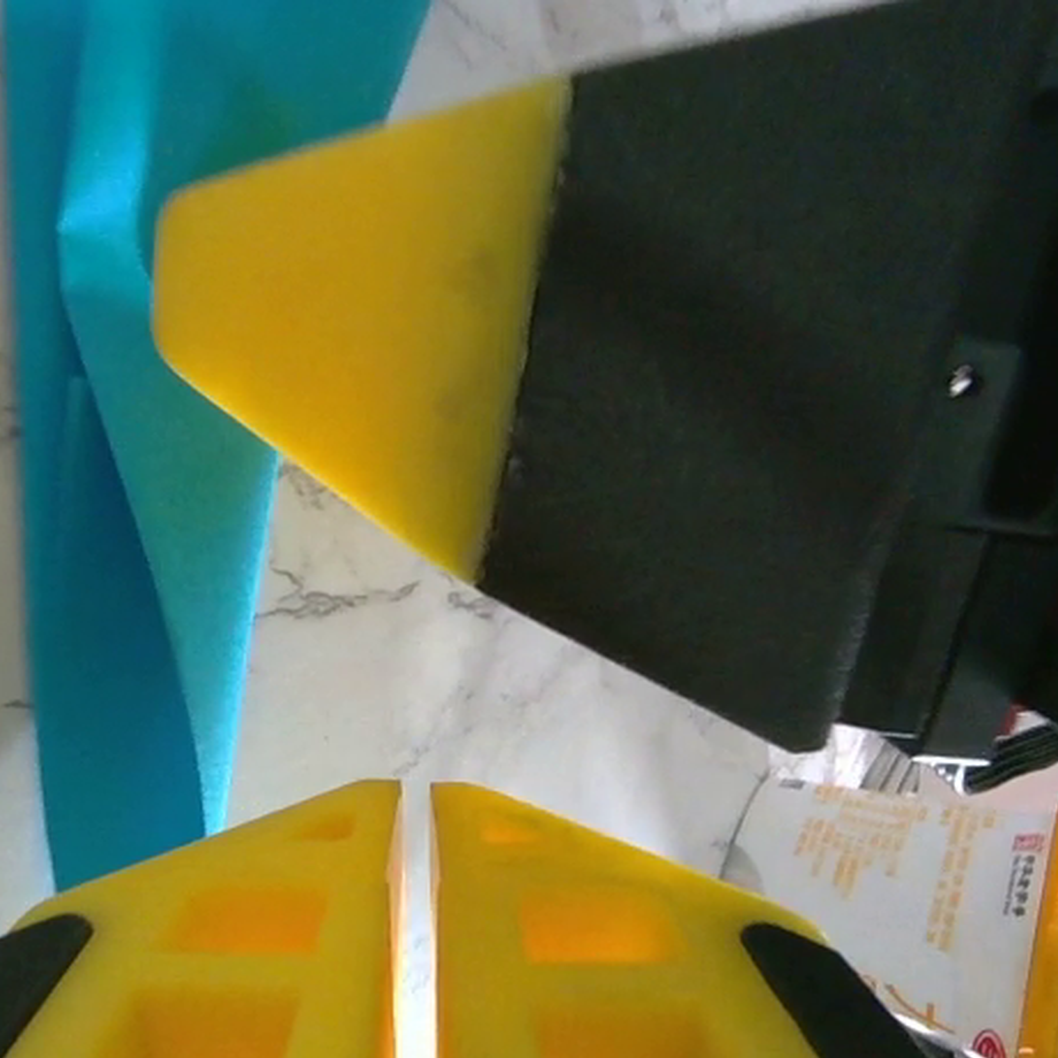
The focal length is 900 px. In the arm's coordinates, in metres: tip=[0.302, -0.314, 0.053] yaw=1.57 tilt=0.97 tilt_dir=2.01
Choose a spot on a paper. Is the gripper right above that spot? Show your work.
Paper: pixel (125, 507)
Spot straight below the gripper: (187, 744)
Offset right in the image ≈ -0.008 m
Offset up in the image ≈ 0.032 m
Image right, in the arm's axes = (cos(yaw), sin(yaw)) = (cos(1.57), sin(1.57)) = (0.001, 1.000)
Image up, in the arm's axes = (-sin(yaw), cos(yaw)) = (-1.000, 0.001)
Move = offset right × image right + offset up × image up = -0.008 × (0.001, 1.000) + 0.032 × (-1.000, 0.001) = (-0.032, -0.008) m
Goal = tip + move = (0.302, -0.314) + (-0.032, -0.008) = (0.270, -0.322) m
Length of the move = √((-0.032)² + (-0.008)²) = 0.033 m
Lined up (within 0.02 m)? 0.033 ≥ 0.02, so no
